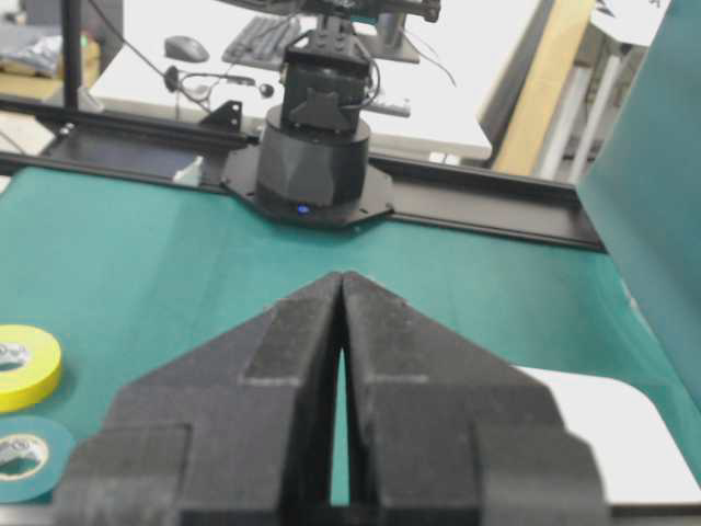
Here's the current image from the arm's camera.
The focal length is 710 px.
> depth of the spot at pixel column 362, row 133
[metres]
0.784 metres from the camera.
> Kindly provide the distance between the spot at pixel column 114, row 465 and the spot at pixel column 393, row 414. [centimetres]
Straight line: 3.2 centimetres.
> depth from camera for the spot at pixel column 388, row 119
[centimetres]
Roughly 129.4 centimetres.
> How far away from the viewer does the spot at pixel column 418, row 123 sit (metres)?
1.309 metres.
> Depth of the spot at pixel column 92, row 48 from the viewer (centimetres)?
Depth: 241.8 centimetres.
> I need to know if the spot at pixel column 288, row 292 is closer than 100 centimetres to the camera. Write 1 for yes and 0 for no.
1
